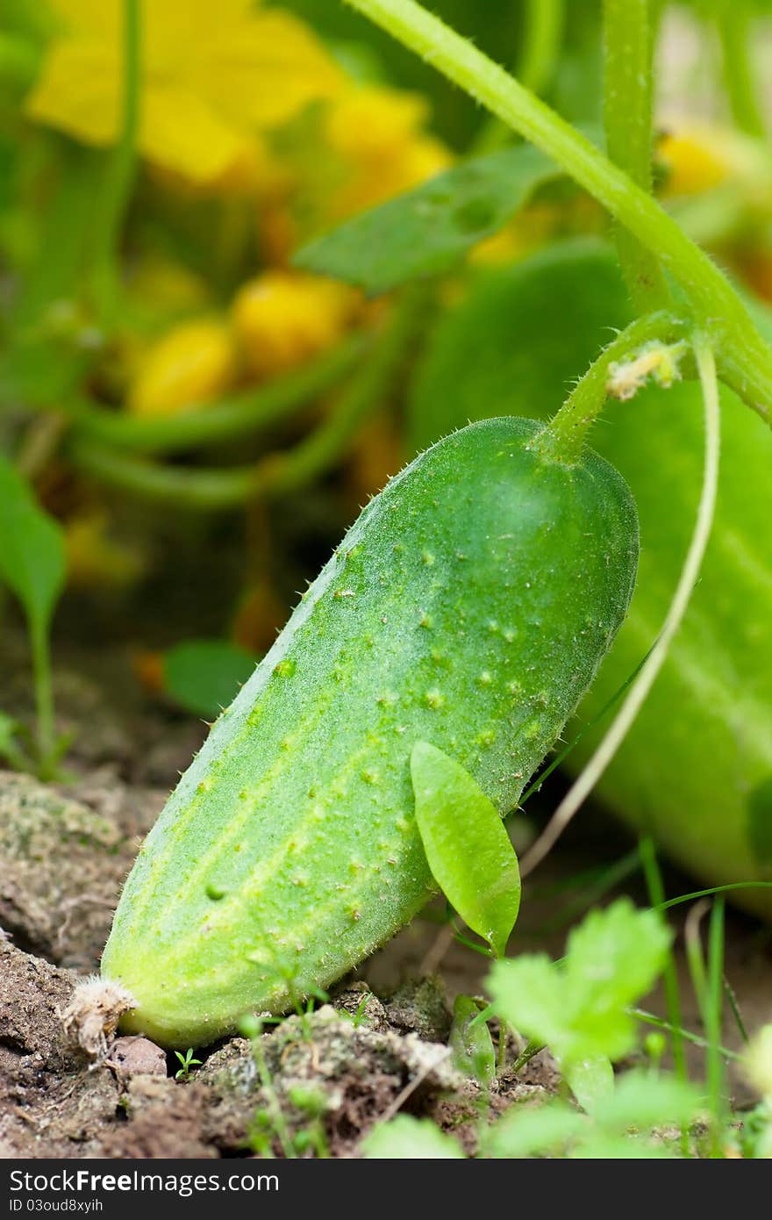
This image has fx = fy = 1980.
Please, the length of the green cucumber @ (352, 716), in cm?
around 10.5 centimeters

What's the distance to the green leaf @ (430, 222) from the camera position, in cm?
The camera is 33.2 centimeters from the green leaf @ (430, 222).

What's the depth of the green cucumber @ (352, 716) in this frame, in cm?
28.3 centimeters from the camera.

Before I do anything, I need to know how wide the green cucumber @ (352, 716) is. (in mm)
Just about 41 millimeters.

